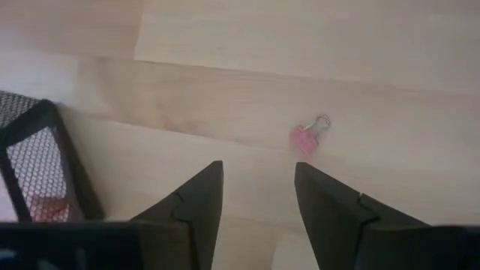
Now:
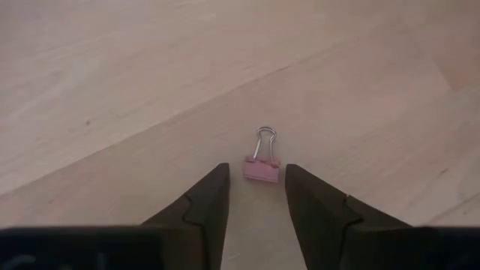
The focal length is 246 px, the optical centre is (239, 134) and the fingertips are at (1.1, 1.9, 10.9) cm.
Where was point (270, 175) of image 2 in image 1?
[307, 147]
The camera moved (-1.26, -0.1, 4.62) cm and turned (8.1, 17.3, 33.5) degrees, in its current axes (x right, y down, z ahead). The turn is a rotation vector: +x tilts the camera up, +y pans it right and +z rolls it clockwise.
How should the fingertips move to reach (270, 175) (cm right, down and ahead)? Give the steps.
Same point in image 1: (307, 147)
Lens distortion: small
With the camera's turn undone = (307, 147) rotated by (-8.1, -17.3, -33.5) degrees = (241, 162)
Parallax in x = 241 - 270 = -29 px
Pixels from centre = 241 - 239 = 2 px
Depth = (focal length * move right - pixels from centre * move ahead) / parallax = (246 * (-1.26) - 2 * 4.62) / (-29) = (-309.96 - 9.24) / (-29) = -319.2 / (-29) = 11.0 cm
Right of the camera = (x - centre x) * depth / focal length = (270 - 239) * 11.0 / 246 = 1.4 cm
Down from the camera = (y - centre y) * depth / focal length = (175 - 134) * 11.0 / 246 = 1.8 cm
Offset = (right, down, depth) - fingertips = (1.4, 1.8, 11.0) - (1.1, 1.9, 10.9) = (0.3, -0.1, 0.1) cm
Between the fingers? yes
